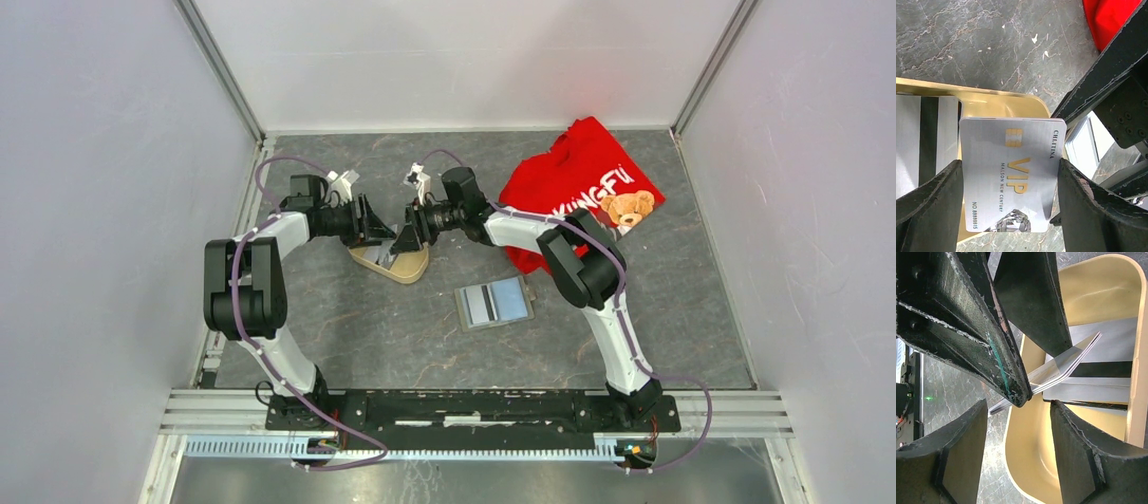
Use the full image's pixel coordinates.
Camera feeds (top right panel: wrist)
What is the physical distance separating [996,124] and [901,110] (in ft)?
0.21

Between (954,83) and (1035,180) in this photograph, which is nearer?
(1035,180)

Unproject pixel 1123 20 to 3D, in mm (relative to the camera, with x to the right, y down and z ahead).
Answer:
(132, -137, 344)

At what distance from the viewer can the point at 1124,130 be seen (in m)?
0.18

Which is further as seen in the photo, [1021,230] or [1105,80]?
[1021,230]

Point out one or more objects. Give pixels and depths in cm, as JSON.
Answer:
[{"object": "silver credit card marked VIP", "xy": [1011, 148], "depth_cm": 13.6}]

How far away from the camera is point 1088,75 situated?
147 millimetres

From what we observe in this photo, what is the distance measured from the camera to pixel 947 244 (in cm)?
10.2

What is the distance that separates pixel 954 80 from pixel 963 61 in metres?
0.02

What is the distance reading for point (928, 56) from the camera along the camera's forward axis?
17.7cm

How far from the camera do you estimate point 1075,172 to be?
117mm

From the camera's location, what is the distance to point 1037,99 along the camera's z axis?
0.22 m

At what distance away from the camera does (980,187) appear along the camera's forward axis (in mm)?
149

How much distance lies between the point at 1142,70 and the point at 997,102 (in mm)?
121

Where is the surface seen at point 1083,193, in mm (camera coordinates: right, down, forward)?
(22, 24, 93)

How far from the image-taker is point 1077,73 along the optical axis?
34.3cm

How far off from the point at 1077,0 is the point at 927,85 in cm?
24.3

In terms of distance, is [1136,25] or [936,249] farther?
[1136,25]
